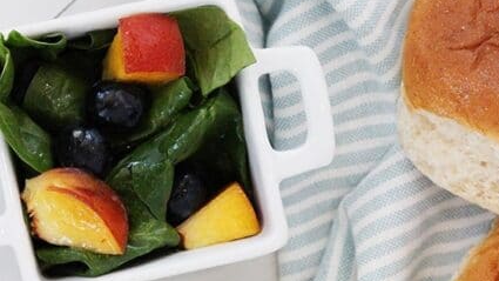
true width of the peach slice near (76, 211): 2.4 centimeters
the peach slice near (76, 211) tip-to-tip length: 3.6 centimeters
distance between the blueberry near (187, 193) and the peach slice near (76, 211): 3.9 centimeters
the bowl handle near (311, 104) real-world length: 3.9 centimeters
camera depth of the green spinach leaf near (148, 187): 57.6 centimeters
